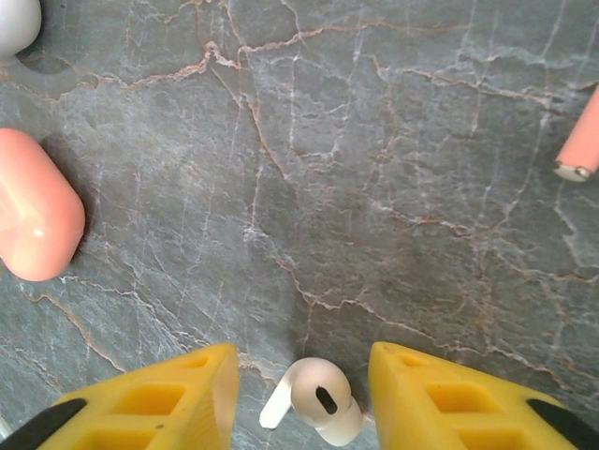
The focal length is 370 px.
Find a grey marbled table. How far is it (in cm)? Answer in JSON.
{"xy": [374, 187], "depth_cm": 8.8}
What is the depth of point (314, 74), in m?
0.091
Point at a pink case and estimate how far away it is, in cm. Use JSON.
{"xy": [33, 216], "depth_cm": 13.3}
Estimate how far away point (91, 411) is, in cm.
6.0
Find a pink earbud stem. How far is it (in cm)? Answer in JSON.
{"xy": [579, 141], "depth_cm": 6.3}
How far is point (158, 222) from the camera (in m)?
0.126
